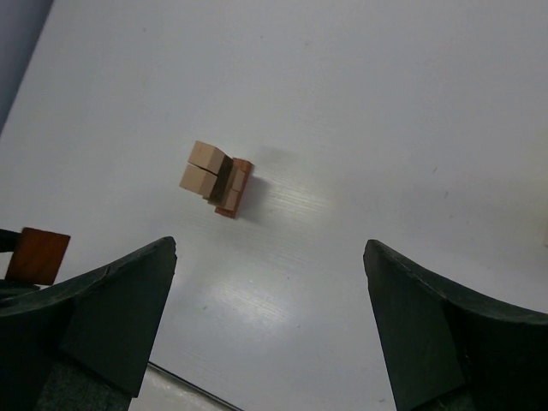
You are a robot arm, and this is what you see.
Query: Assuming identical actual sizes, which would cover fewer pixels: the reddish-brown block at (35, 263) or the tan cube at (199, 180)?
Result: The tan cube
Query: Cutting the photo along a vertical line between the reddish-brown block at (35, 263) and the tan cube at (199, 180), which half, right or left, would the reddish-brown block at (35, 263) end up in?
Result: Left
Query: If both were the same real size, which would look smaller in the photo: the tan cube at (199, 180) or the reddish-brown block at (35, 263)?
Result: The tan cube
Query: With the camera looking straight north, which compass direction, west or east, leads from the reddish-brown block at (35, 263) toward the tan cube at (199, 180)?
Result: East
